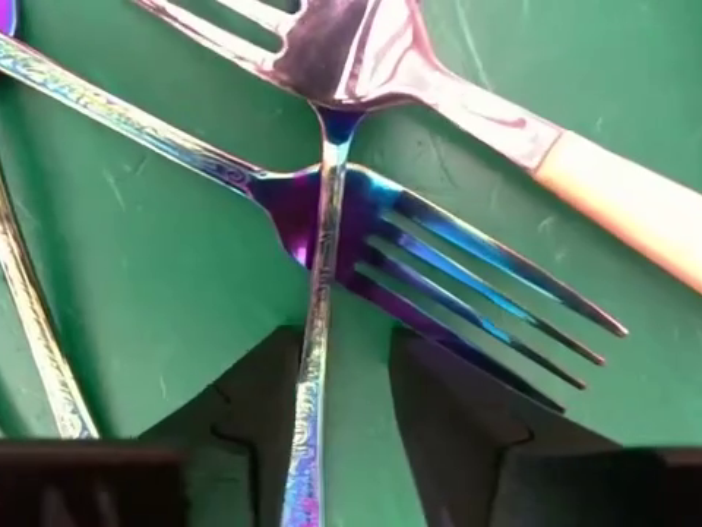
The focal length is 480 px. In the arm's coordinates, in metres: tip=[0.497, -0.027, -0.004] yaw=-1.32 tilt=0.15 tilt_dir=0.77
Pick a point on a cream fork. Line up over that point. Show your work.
Cream fork: pixel (588, 176)
Going straight down, the gripper lands at: (342, 346)
Error right in the picture: about 0.044 m
Error up in the picture: about 0.039 m
Picture right, in the arm's axes = (cos(yaw), sin(yaw)) = (cos(-1.32), sin(-1.32)) = (0.248, -0.969)
Picture up, in the arm's axes = (-sin(yaw), cos(yaw)) = (0.969, 0.248)
Move = error right * picture right + error up * picture up = 0.044 * (0.248, -0.969) + 0.039 * (0.969, 0.248) = (0.049, -0.033) m
Goal = tip + move = (0.497, -0.027) + (0.049, -0.033) = (0.546, -0.060) m
Length of the move = sqrt(0.049^2 + (-0.033)^2) = 0.059 m
Already lined up (within 0.02 m)? 0.059 >= 0.02, so no
